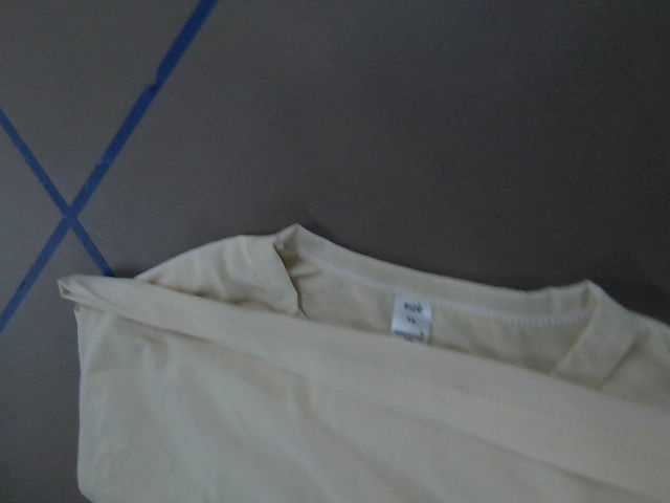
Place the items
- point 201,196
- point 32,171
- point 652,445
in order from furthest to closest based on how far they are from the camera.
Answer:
point 32,171 → point 201,196 → point 652,445

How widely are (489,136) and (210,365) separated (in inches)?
8.61

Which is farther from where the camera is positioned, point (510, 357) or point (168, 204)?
point (168, 204)

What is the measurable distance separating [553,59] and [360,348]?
16.7cm

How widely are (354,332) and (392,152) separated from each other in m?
0.098

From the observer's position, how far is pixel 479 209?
0.235m

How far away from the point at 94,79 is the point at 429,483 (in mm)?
330

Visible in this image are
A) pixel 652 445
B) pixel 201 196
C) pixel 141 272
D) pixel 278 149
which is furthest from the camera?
pixel 141 272

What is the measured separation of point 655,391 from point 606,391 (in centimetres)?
1.9

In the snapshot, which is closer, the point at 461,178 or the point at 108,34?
the point at 461,178

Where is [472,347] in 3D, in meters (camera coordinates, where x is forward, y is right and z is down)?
(0.246, 0.069, 0.049)

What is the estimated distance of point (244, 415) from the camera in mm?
306

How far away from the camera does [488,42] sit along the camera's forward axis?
0.222 meters

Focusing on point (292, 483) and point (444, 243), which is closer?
point (444, 243)

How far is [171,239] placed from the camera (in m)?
0.325

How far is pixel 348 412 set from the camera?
27.9cm

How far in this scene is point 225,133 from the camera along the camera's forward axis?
0.946 feet

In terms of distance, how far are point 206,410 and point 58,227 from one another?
0.185 m

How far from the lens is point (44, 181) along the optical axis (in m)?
0.370

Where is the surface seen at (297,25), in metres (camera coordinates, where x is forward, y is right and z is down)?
(0.261, -0.021, -0.121)

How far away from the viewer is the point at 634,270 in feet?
0.690

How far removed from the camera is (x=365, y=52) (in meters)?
0.248

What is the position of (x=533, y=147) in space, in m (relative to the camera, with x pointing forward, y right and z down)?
(0.221, 0.090, -0.047)
